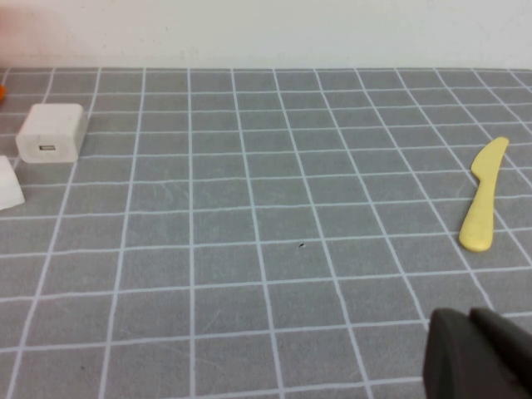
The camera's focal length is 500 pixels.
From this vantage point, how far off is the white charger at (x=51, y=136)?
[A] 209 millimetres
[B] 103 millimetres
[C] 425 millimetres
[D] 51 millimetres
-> C
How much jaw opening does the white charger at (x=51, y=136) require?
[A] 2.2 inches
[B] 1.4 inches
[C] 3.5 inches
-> A
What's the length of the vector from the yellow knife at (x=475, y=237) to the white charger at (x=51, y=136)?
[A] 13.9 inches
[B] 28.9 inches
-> A
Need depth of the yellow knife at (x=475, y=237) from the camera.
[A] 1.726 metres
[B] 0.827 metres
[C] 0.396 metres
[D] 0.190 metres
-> C
